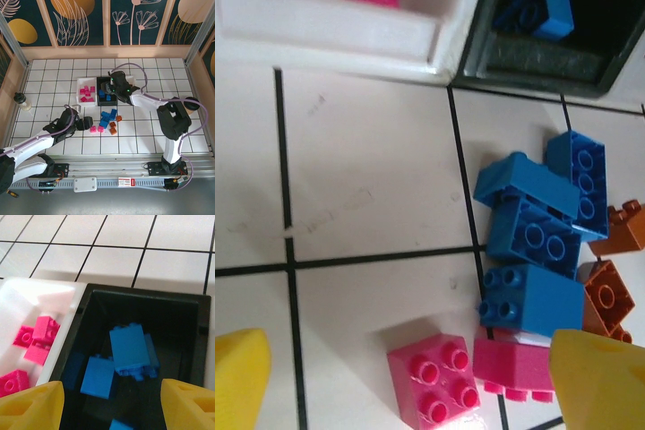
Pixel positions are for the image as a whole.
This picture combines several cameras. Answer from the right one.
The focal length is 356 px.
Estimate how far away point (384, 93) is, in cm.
19.5
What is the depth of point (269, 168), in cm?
16.0
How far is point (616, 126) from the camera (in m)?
0.280
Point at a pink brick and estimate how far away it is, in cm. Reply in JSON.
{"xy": [435, 383], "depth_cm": 15.0}
